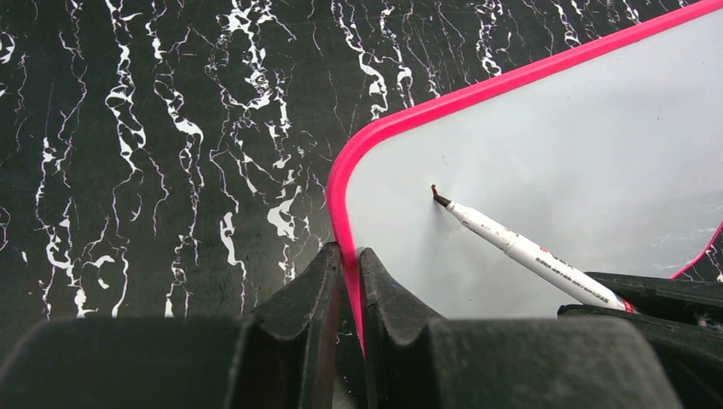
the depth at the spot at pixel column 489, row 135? 15.4 cm.
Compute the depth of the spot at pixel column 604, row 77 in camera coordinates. 17.0 cm.
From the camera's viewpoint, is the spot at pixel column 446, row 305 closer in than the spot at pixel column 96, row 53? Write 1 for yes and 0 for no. 1
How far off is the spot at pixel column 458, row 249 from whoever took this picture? 17.8 cm.
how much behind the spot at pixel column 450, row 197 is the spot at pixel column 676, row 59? 2.9 cm.
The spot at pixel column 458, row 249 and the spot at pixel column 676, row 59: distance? 15.1 cm.
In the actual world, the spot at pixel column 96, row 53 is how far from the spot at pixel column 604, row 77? 46.4 cm.
